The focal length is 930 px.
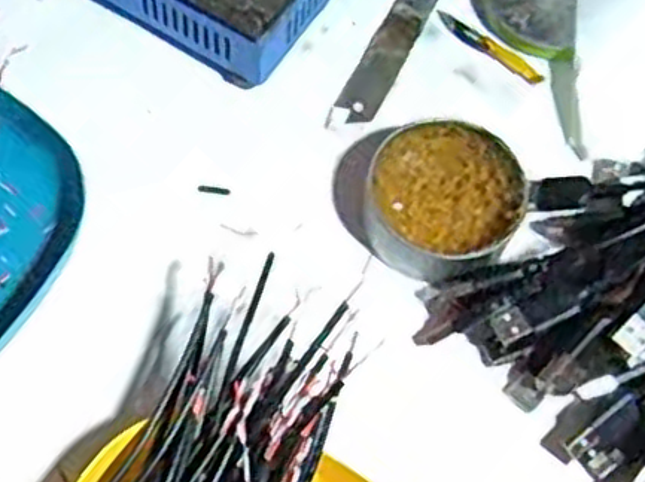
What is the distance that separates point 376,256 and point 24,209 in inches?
5.86

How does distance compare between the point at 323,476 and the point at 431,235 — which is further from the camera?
the point at 431,235

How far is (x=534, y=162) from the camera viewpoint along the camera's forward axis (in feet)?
1.34

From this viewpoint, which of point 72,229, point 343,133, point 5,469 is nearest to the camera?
point 5,469

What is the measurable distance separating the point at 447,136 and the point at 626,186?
0.243 ft

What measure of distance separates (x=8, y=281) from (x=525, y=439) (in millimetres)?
214

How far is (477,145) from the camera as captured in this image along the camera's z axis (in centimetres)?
38.9

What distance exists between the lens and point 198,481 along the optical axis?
0.31m

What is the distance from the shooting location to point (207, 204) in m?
0.40

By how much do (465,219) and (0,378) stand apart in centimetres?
19.6

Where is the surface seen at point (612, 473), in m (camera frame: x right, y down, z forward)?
(0.107, 0.086, 0.352)

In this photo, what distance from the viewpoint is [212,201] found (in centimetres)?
39.5

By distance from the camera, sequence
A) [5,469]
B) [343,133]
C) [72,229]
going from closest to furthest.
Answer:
[5,469] → [72,229] → [343,133]

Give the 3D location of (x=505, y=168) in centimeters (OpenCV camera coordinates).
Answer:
(7.5, -3.0, 38.4)

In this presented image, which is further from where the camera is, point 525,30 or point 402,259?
point 525,30

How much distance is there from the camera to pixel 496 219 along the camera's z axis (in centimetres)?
38.3

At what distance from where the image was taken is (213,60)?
0.41 meters

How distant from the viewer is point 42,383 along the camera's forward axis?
0.35 m

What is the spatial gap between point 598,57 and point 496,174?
0.08 metres

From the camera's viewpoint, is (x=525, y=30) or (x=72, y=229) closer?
(x=72, y=229)

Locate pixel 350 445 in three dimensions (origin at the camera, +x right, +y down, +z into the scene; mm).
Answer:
(11, 78, 358)

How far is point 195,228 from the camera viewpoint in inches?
15.36
